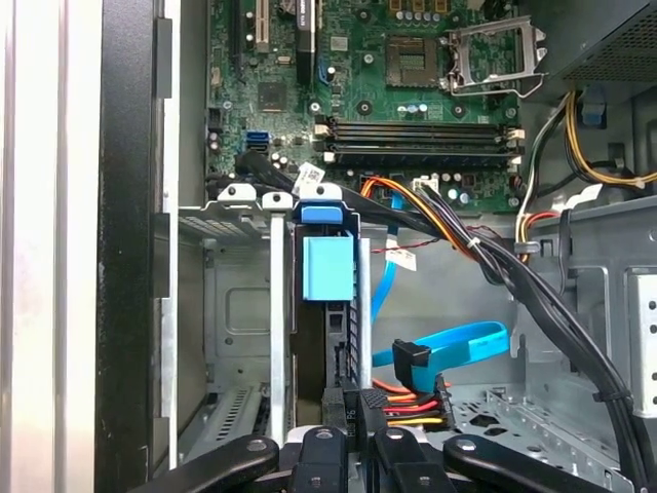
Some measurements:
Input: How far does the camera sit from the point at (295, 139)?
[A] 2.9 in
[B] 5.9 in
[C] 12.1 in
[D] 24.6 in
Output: [C] 12.1 in
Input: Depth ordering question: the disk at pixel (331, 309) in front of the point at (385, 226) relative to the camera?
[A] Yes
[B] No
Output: [A] Yes
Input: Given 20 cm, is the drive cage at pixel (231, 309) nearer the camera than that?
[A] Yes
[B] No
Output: [B] No
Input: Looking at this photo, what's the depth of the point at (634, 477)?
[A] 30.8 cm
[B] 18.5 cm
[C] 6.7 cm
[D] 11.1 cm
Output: [B] 18.5 cm
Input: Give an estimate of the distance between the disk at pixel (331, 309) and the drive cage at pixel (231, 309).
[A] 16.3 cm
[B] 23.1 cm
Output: [A] 16.3 cm
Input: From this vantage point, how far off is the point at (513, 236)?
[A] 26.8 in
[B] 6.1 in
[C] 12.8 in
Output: [C] 12.8 in
